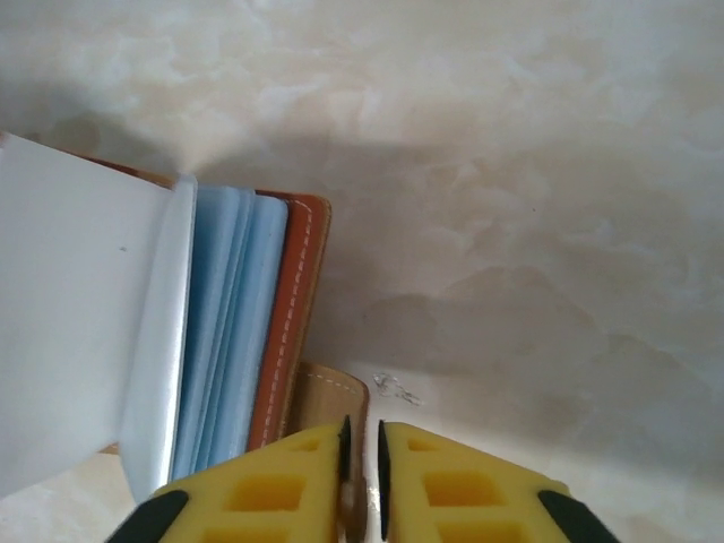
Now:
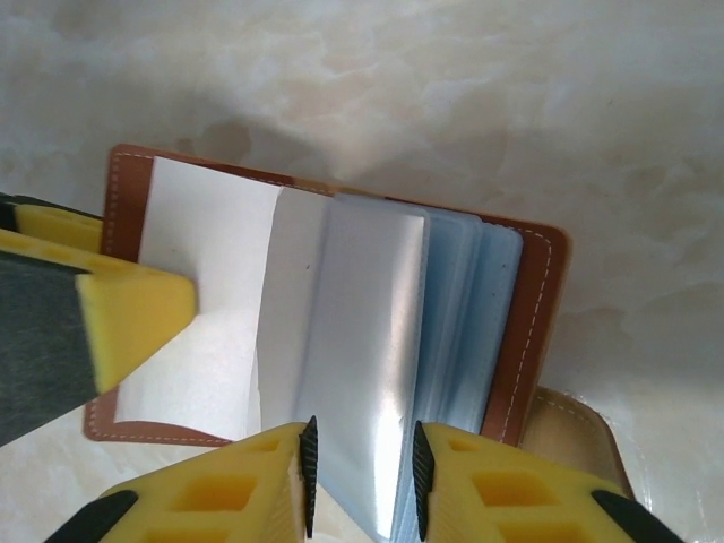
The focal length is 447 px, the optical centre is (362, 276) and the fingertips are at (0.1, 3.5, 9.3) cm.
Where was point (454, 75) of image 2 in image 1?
[286, 82]
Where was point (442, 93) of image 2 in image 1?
[276, 97]
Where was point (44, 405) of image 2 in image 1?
out of view
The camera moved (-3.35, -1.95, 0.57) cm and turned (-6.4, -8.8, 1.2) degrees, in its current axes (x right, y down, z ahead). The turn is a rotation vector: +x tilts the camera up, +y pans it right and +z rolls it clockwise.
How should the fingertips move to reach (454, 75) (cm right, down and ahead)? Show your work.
Match in image 1: (286, 82)
Lens distortion: small
With the camera's turn undone = (286, 82) rotated by (6.4, 8.8, -1.2) degrees = (348, 24)
Parallax in x = 348 - 454 = -106 px
Pixels from centre = 348 - 362 = -14 px
Depth = (focal length × move right - pixels from centre × move ahead) / parallax = (447 × (-3.35) - (-14) × 0.57) / (-106) = (-1497.45 - (-7.98)) / (-106) = -1489.47 / (-106) = 14.1 cm
Right of the camera = (x - centre x) × depth / focal length = (454 - 362) × 14.1 / 447 = 2.9 cm
Down from the camera = (y - centre y) × depth / focal length = (75 - 276) × 14.1 / 447 = -6.3 cm
From the fingertips = (right, down, depth) - fingertips = (2.9, -6.3, 14.1) - (0.1, 3.5, 9.3) = (2.8, -9.8, 4.8) cm
Would the fingertips close on that exact spot? no
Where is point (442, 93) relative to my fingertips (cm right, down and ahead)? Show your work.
Match in image 1: (276, 97)
Lens distortion: small
With the camera's turn undone = (276, 97) rotated by (6.4, 8.8, -1.2) degrees = (339, 41)
Parallax in x = 339 - 442 = -103 px
Pixels from centre = 339 - 362 = -23 px
Depth = (focal length × move right - pixels from centre × move ahead) / parallax = (447 × (-3.35) - (-23) × 0.57) / (-103) = (-1497.45 - (-13.11)) / (-103) = -1484.34 / (-103) = 14.4 cm
Right of the camera = (x - centre x) × depth / focal length = (442 - 362) × 14.4 / 447 = 2.6 cm
Down from the camera = (y - centre y) × depth / focal length = (93 - 276) × 14.4 / 447 = -5.9 cm
From the fingertips = (right, down, depth) - fingertips = (2.6, -5.9, 14.4) - (0.1, 3.5, 9.3) = (2.5, -9.4, 5.1) cm
Would the fingertips close on that exact spot? no
